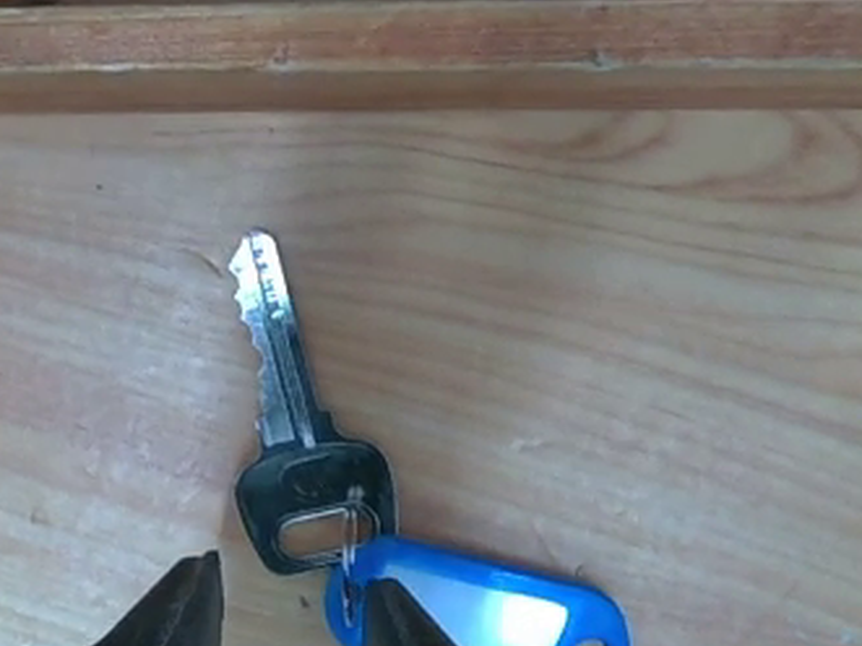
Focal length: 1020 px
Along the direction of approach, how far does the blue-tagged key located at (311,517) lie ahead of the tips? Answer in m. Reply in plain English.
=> 0.015 m or so.
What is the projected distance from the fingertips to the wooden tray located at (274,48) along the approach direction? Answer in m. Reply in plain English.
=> That'd be 0.014 m.
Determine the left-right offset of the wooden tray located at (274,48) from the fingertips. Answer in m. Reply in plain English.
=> Something like 0.001 m to the left.
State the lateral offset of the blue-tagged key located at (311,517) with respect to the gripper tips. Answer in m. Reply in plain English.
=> 0.004 m to the right, approximately.
